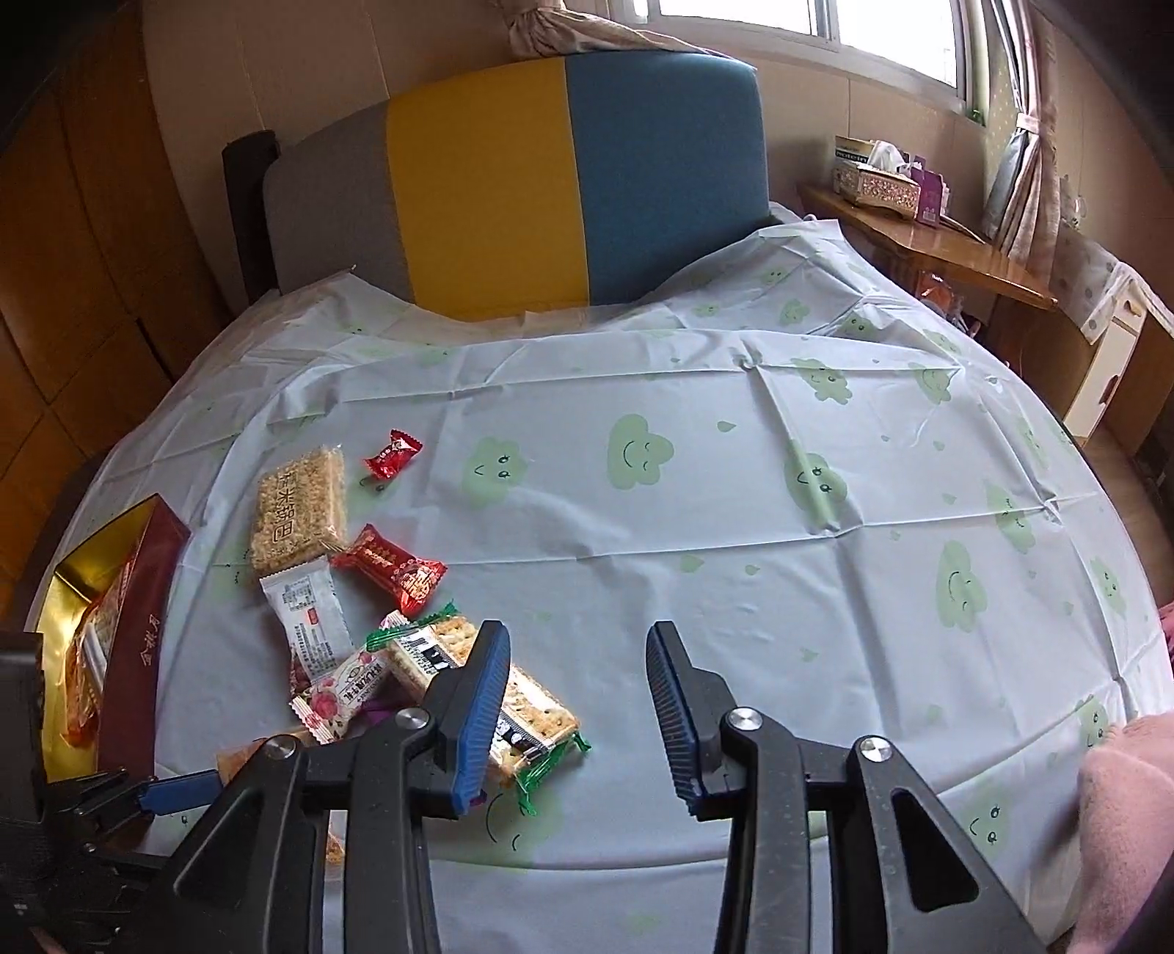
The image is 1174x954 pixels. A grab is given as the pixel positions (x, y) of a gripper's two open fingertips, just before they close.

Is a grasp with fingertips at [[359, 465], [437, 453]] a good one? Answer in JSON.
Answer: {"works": false, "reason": "slips"}

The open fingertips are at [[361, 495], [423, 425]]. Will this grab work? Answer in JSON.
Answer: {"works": true}

